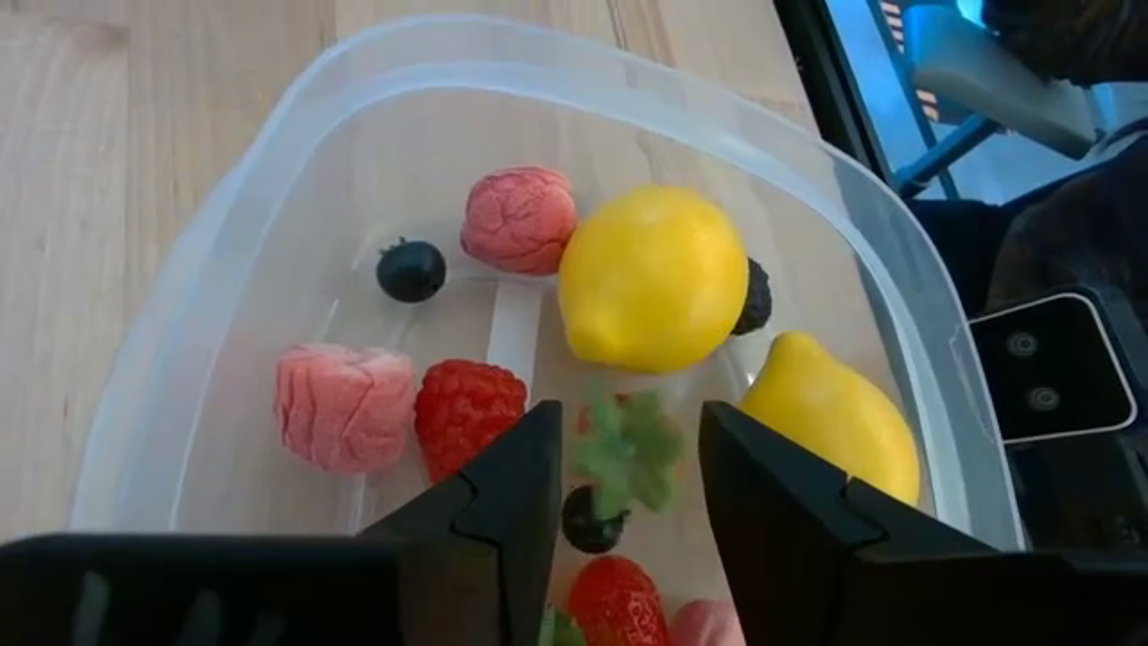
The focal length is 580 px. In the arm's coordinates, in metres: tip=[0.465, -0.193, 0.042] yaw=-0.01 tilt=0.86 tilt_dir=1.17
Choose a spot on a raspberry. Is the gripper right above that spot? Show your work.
Raspberry: at (469, 413)
Where the gripper would land: (516, 487)
Error right in the picture ≈ -0.027 m
Error up in the picture ≈ 0.006 m
Picture right, in the arm's axes = (cos(yaw), sin(yaw)) = (cos(-0.01), sin(-0.01)) = (1.000, -0.010)
Picture up, in the arm's axes = (-sin(yaw), cos(yaw)) = (0.010, 1.000)
Move = error right × picture right + error up × picture up = -0.027 × (1.000, -0.010) + 0.006 × (0.010, 1.000) = (-0.027, 0.006) m
New position = tip + move = (0.465, -0.193) + (-0.027, 0.006) = (0.438, -0.187) m
Distance to move = √((-0.027)² + 0.006²) = 0.028 m
Lined up (within 0.02 m)? 0.028 ≥ 0.02, so no
